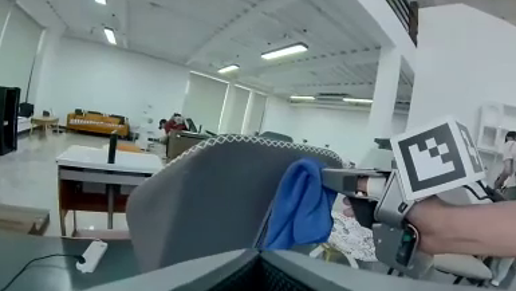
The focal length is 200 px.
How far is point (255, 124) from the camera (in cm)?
601.8
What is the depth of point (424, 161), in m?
0.161
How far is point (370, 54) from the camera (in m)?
3.016
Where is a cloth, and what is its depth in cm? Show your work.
Location: (300, 217)
Edge pixels: (274, 201), (329, 212)
Size in the image = sqrt((329 - 274)^2 + (212 - 201)^2) = 56 px
Physical size ≈ 8.7 cm
Distance from the camera = focal length * physical size / size in the image = 200 * 8.7 / 56 = 31.1 cm
